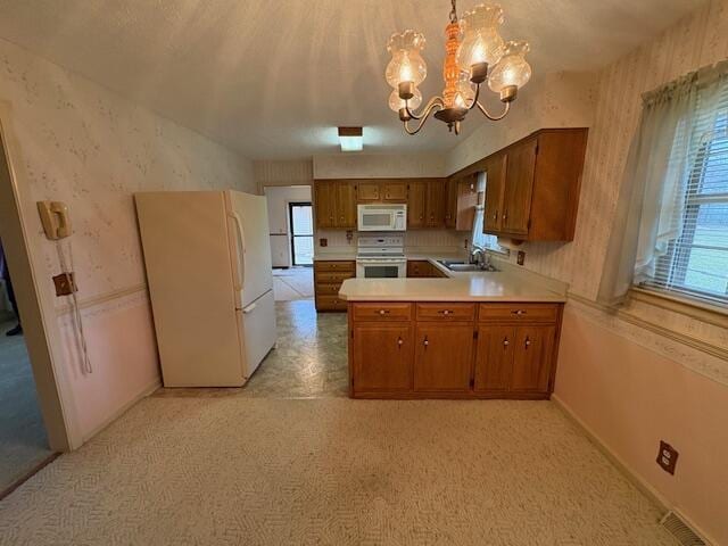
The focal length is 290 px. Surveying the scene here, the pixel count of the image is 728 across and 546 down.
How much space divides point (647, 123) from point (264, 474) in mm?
2852

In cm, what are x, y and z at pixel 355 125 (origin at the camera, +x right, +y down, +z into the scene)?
(-9, -155, 309)

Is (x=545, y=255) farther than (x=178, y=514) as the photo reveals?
Yes

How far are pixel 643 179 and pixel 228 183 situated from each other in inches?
169

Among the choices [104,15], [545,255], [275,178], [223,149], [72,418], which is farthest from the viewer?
[275,178]

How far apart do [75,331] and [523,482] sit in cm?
293

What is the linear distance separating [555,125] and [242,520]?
119 inches

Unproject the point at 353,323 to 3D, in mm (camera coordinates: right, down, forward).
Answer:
(-85, 398, 2307)

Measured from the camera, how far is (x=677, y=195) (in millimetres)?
1432

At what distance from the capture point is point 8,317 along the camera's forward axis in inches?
162

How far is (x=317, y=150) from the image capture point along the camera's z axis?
13.9 feet

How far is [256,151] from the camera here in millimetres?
4344

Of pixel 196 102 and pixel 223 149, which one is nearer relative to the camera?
pixel 196 102

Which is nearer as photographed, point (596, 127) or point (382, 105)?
point (596, 127)

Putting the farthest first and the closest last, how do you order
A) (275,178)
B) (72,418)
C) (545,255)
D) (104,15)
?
1. (275,178)
2. (545,255)
3. (72,418)
4. (104,15)

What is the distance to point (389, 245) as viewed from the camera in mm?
4895

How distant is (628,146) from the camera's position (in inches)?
67.9

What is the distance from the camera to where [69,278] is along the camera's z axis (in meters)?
1.88

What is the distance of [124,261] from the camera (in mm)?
2303

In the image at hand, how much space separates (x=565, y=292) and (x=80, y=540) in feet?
10.4

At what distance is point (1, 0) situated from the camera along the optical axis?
4.27 feet

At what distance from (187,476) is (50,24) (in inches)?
98.8

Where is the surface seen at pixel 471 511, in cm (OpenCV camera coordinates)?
(55, 123, 151)
